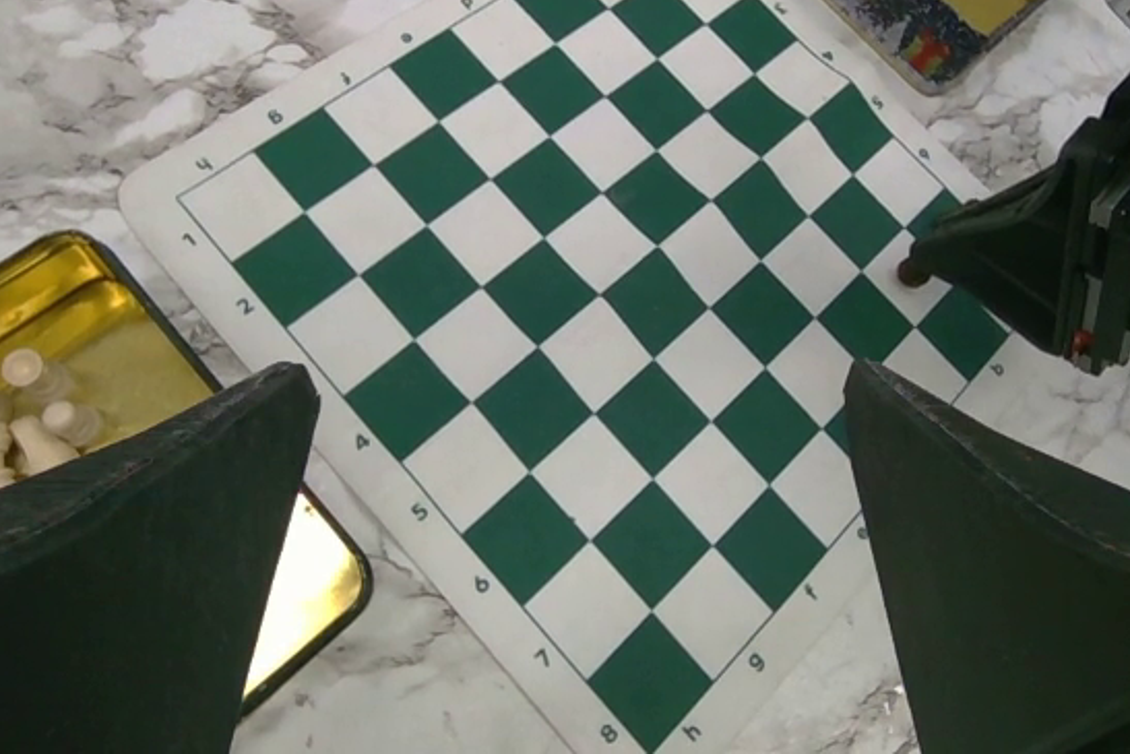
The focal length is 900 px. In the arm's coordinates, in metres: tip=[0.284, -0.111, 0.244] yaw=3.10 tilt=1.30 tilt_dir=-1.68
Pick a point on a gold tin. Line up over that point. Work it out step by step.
Gold tin: pixel (60, 300)
Where the gripper would land: (476, 547)
Error right in the picture ≈ -0.165 m
Error up in the picture ≈ 0.086 m
Picture right, in the arm's axes = (cos(yaw), sin(yaw)) = (cos(3.10), sin(3.10)) = (-0.999, 0.042)
Picture up, in the arm's axes = (-sin(yaw), cos(yaw)) = (-0.042, -0.999)
Move = error right × picture right + error up × picture up = -0.165 × (-0.999, 0.042) + 0.086 × (-0.042, -0.999) = (0.161, -0.093) m
Target = tip + move = (0.284, -0.111) + (0.161, -0.093) = (0.445, -0.204) m
Distance to move = √(0.161² + (-0.093)²) = 0.186 m
Already lined up (within 0.02 m)? 0.186 ≥ 0.02, so no
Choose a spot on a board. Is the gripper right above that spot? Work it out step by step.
Board: pixel (565, 215)
Where the gripper would land: (476, 547)
Error right in the picture ≈ 0.032 m
Error up in the picture ≈ 0.147 m
Picture right, in the arm's axes = (cos(yaw), sin(yaw)) = (cos(3.10), sin(3.10)) = (-0.999, 0.042)
Picture up, in the arm's axes = (-sin(yaw), cos(yaw)) = (-0.042, -0.999)
Move = error right × picture right + error up × picture up = 0.032 × (-0.999, 0.042) + 0.147 × (-0.042, -0.999) = (-0.038, -0.146) m
Target = tip + move = (0.284, -0.111) + (-0.038, -0.146) = (0.246, -0.257) m
Distance to move = √((-0.038)² + (-0.146)²) = 0.151 m
Lined up (within 0.02 m)? 0.151 ≥ 0.02, so no
